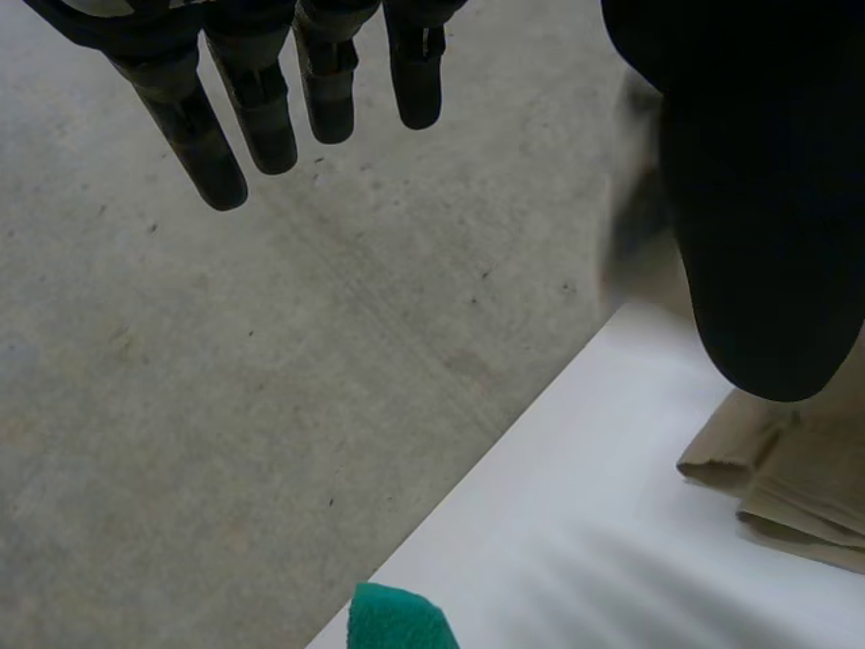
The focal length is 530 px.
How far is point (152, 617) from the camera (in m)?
0.596
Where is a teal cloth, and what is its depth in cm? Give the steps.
Location: (392, 623)
Opposite edges: (348, 615), (443, 615)
Apparent span = 443 - 348 = 95 px
Actual span: about 5.2 cm
Depth = focal length * actual span / apparent span = 530 * 5.2 / 95 = 29.0 cm
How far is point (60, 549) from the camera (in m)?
0.584
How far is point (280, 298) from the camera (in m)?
0.659
